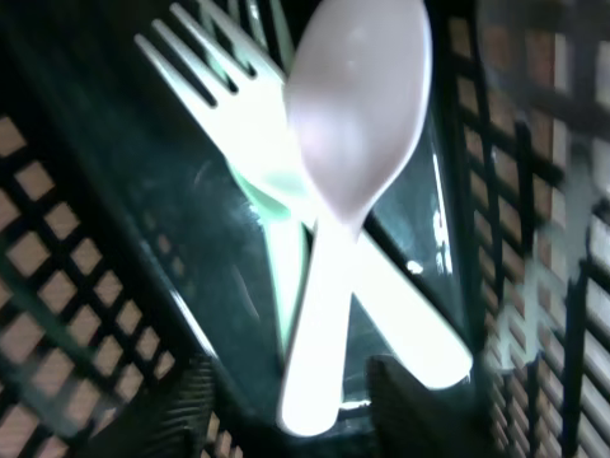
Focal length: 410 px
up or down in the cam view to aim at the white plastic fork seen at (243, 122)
Up.
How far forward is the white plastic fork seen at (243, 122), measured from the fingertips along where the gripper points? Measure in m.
Approx. 0.040 metres.
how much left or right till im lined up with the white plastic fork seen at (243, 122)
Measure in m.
Left: 0.010 metres.
